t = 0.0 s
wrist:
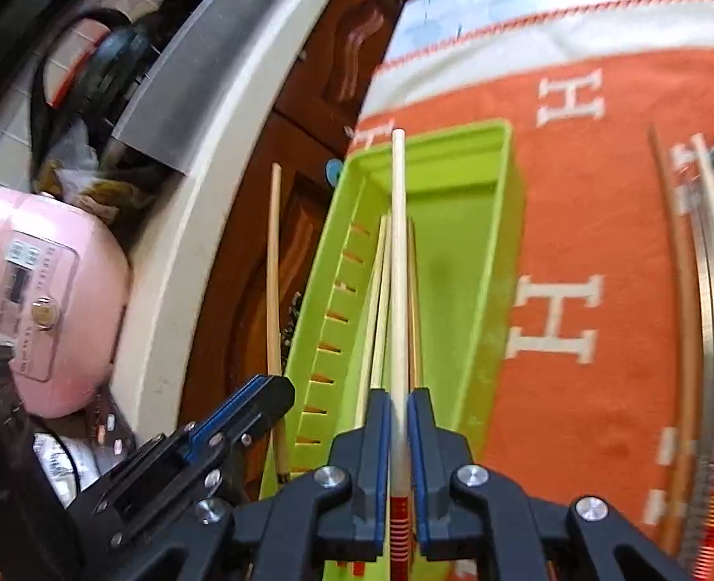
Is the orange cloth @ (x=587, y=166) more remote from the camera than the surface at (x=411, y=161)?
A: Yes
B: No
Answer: B
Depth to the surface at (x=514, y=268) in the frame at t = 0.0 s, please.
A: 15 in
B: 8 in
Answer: B
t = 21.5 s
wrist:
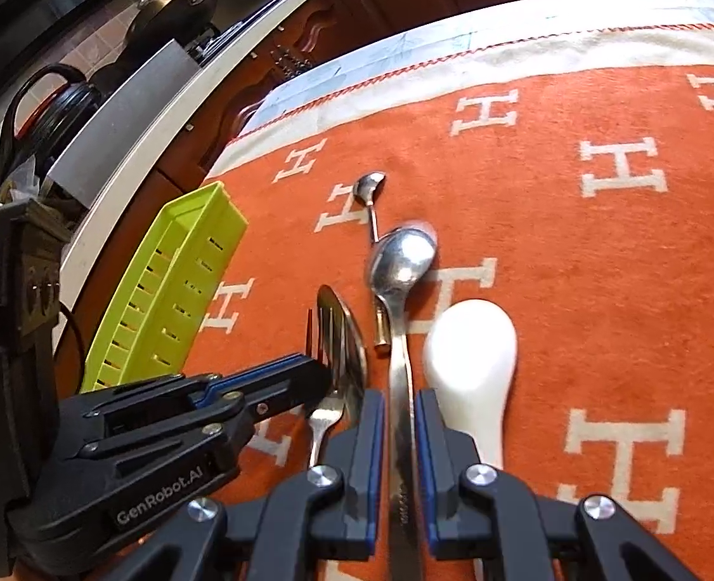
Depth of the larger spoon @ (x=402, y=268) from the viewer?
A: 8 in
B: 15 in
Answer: A
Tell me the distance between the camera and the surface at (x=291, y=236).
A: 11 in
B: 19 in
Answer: A
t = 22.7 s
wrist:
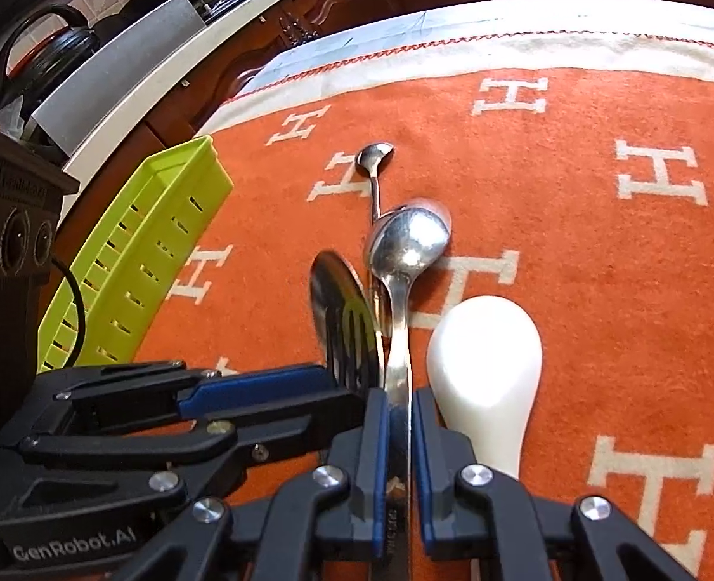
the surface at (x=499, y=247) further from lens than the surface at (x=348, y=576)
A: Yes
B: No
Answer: A
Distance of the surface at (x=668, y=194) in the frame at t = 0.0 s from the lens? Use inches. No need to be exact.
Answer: 6 in
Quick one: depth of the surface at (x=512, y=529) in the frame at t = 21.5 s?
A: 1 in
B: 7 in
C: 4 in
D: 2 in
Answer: D
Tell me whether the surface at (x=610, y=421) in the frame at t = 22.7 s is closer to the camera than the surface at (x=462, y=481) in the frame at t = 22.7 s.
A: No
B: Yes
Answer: A
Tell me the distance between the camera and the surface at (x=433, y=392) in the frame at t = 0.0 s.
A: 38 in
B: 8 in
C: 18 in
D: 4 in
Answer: B
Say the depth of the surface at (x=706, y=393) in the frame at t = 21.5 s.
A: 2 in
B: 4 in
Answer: B
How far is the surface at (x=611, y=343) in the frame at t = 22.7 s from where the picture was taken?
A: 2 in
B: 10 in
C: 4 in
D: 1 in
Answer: C
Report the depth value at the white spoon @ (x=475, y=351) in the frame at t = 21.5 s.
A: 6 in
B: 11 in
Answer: A
